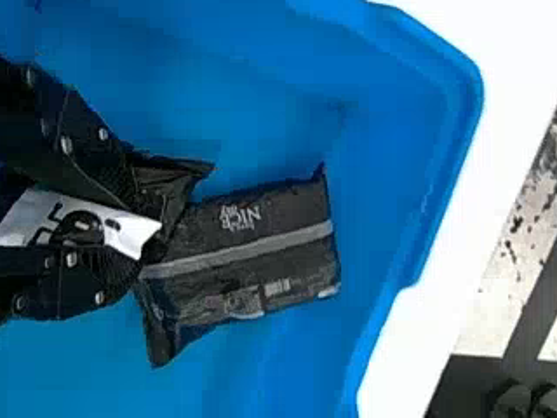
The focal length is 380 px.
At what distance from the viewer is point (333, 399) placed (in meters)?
0.22

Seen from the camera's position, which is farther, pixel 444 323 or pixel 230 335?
pixel 444 323

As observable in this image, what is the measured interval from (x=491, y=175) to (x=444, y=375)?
1704 mm

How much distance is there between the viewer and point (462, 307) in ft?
1.19

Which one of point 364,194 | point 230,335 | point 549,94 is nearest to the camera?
point 364,194

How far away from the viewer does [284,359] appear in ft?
0.82

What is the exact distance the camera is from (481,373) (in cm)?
185.6

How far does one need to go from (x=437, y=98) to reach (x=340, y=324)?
5.38 inches

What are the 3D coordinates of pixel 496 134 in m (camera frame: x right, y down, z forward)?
(0.181, -0.062, 0.317)

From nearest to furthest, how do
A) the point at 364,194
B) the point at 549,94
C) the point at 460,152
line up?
the point at 460,152, the point at 364,194, the point at 549,94

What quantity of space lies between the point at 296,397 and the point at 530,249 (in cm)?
187.8

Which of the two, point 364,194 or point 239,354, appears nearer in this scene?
point 364,194

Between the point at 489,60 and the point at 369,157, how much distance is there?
15.1 cm

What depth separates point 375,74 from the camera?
199 millimetres

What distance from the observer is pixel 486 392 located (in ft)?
6.32

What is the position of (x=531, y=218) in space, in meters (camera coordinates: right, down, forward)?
(1.105, 0.042, 1.674)

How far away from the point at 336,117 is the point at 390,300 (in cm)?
12.1

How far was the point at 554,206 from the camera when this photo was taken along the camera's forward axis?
1726mm

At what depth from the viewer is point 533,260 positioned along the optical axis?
177.5cm

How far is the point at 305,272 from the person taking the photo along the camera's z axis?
9.10 inches

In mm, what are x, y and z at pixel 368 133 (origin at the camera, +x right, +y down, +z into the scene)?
(54, -46, 231)

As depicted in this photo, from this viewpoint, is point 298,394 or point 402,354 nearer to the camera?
point 298,394

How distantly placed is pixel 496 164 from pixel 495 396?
2.14m
